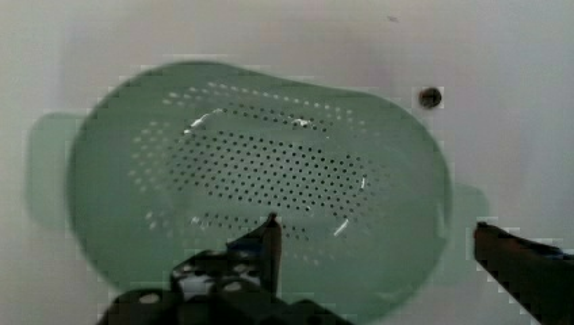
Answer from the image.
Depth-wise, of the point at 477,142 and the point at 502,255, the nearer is the point at 502,255.
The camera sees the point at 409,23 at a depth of 34.0 cm.
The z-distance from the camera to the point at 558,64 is 33.2 cm.
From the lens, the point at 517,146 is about 32.6 cm away.
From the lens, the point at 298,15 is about 34.1 cm away.
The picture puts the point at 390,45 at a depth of 33.8 cm.
